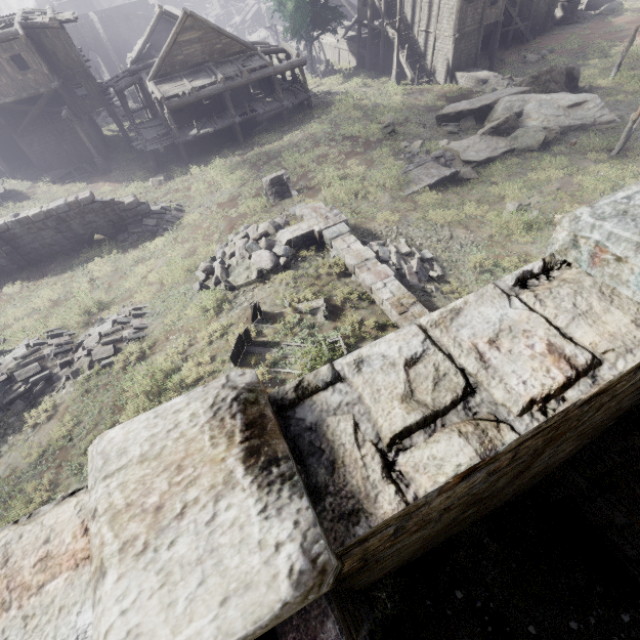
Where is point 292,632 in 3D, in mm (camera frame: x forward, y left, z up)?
(1633, 137, -1553)

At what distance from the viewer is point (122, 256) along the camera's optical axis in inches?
680

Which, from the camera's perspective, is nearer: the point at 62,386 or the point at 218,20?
the point at 62,386

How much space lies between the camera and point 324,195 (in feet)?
53.4

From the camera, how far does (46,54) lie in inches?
944

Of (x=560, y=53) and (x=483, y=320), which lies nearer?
(x=483, y=320)

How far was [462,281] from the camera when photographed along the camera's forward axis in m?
11.3

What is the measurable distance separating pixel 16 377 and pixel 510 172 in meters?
22.7

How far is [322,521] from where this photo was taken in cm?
110

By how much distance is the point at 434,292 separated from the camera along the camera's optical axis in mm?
10773

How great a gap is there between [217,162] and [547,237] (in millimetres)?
22147

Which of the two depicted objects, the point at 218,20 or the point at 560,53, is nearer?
the point at 560,53

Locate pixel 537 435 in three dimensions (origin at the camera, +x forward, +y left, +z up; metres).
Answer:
(1.43, -0.95, -0.50)

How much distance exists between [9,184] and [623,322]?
39299mm

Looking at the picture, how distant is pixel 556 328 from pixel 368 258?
9571mm

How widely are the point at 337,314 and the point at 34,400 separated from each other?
10.8 metres

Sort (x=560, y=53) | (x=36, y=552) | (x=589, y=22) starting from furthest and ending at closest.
(x=589, y=22)
(x=560, y=53)
(x=36, y=552)

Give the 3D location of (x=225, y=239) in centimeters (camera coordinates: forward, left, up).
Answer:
(1519, 436, 375)

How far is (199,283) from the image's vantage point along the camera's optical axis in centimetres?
1292

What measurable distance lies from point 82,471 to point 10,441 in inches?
156

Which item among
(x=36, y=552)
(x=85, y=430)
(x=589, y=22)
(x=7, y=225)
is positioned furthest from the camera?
(x=589, y=22)

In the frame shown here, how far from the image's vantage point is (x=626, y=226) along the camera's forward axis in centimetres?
150

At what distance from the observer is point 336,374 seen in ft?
4.71
